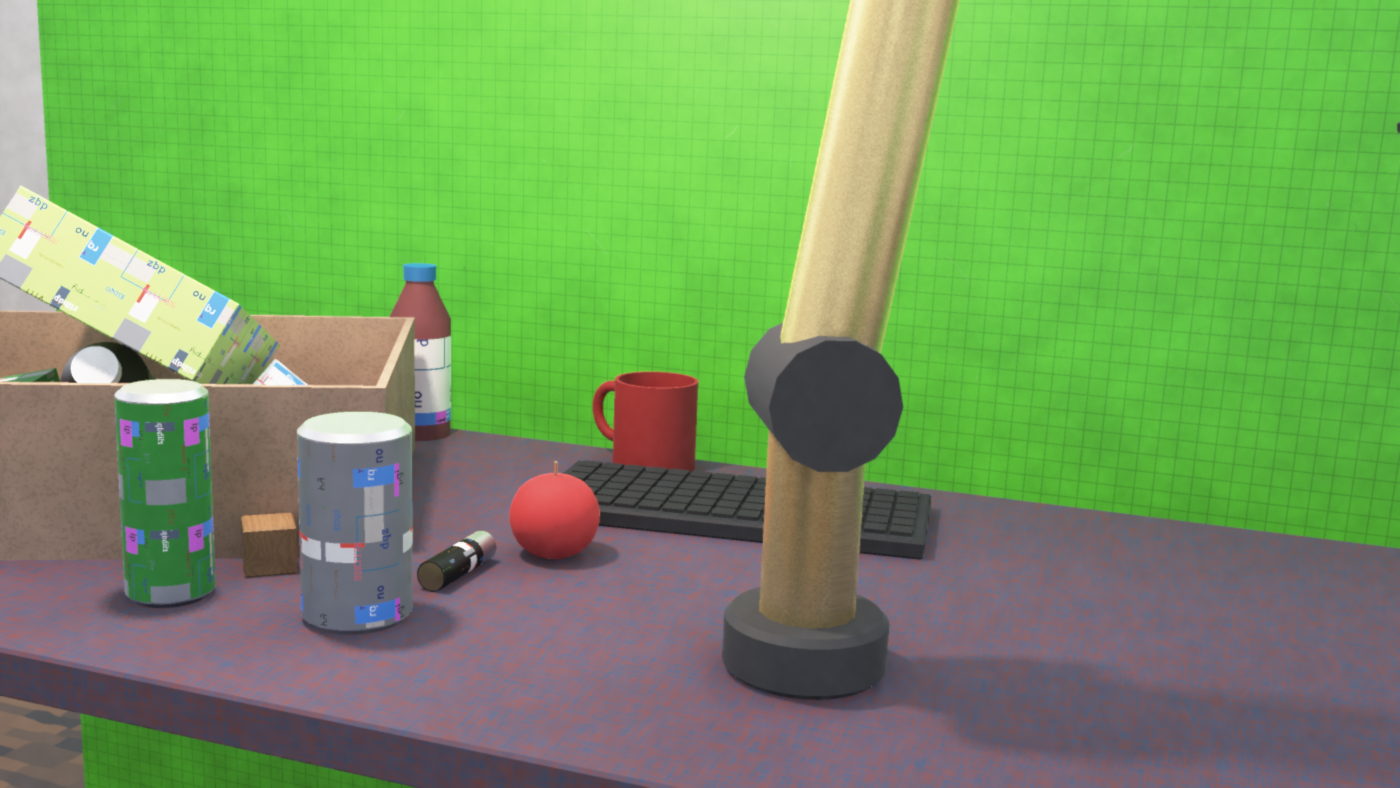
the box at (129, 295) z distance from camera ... 91.1cm
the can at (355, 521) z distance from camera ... 77.3cm
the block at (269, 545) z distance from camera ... 87.5cm
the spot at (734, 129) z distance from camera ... 135.9cm
